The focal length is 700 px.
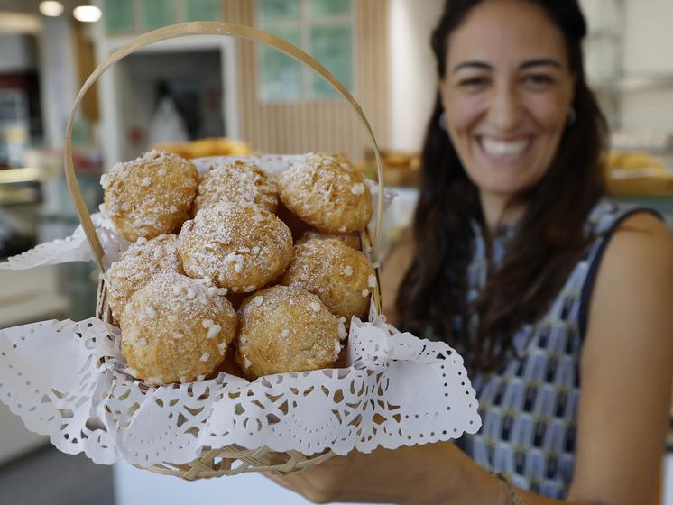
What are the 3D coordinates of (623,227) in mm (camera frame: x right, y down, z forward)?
(509, -44, 1215)

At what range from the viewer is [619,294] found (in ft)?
3.77

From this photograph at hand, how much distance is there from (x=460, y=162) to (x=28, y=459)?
138 inches

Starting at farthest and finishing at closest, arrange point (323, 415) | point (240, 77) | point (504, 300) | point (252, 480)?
point (240, 77)
point (252, 480)
point (504, 300)
point (323, 415)

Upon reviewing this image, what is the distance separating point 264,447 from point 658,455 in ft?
2.42

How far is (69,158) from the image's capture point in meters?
0.83

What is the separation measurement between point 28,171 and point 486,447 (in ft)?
29.0

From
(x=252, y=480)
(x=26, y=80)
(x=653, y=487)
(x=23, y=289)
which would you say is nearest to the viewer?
(x=653, y=487)

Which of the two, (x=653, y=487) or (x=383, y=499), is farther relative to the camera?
(x=653, y=487)

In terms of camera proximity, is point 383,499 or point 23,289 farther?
point 23,289

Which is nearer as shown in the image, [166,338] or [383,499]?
[166,338]

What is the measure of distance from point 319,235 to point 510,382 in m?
0.61

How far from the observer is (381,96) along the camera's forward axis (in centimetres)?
541

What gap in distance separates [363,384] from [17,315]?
396 centimetres

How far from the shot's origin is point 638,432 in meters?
1.07

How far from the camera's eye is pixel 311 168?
2.78 feet

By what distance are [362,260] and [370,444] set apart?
21cm

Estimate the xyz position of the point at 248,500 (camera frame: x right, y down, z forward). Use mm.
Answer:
(-369, 1043, 2926)

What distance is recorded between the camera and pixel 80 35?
9578 mm

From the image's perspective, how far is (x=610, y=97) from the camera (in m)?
5.20

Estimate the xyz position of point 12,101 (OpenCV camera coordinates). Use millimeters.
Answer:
(-4429, -2064, 9701)

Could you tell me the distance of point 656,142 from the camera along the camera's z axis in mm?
4737

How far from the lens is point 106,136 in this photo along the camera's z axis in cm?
698
